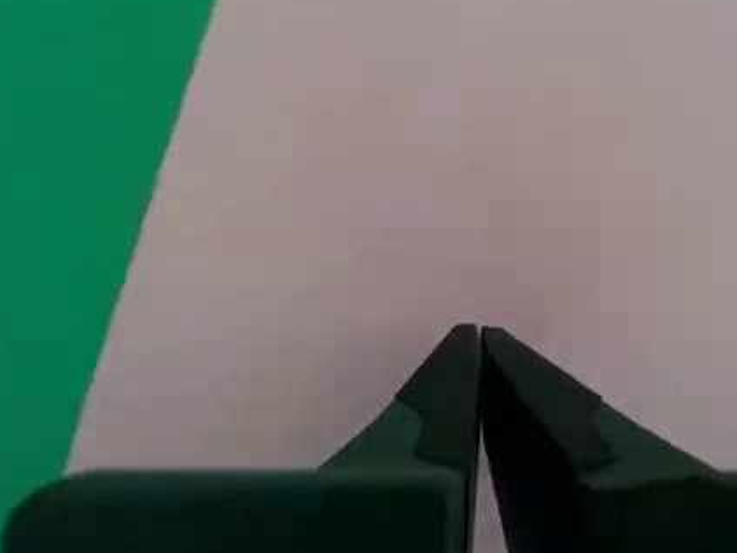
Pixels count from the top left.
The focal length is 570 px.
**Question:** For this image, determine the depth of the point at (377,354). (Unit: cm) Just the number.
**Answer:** 11.1

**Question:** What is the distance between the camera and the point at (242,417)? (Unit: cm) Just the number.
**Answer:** 11.1

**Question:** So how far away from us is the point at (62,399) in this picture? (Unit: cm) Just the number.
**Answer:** 11.3

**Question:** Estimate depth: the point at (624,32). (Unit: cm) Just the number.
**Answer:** 12.4

